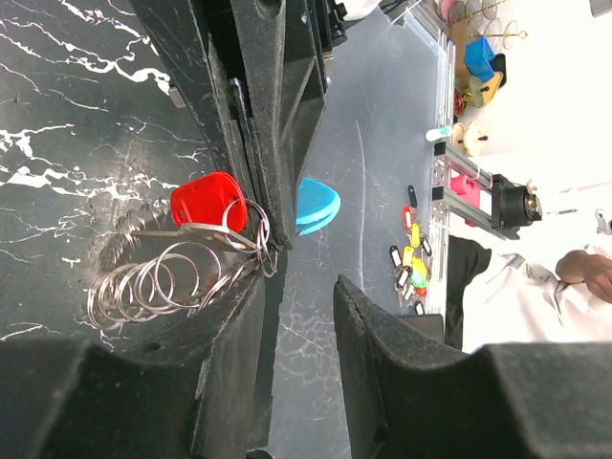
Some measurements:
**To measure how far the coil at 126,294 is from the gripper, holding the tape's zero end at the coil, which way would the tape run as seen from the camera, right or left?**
Right.

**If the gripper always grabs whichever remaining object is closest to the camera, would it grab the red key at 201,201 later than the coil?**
No.

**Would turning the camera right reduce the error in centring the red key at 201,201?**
No.

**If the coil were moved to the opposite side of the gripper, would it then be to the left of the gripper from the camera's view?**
No.

